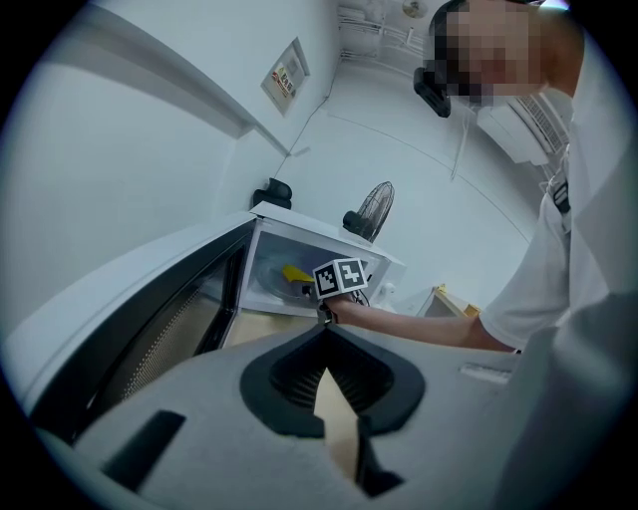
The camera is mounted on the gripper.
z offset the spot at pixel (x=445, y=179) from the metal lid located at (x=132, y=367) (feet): not in this picture
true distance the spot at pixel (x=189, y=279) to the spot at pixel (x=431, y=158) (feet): 7.0
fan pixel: (x=371, y=210)
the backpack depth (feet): not in this picture
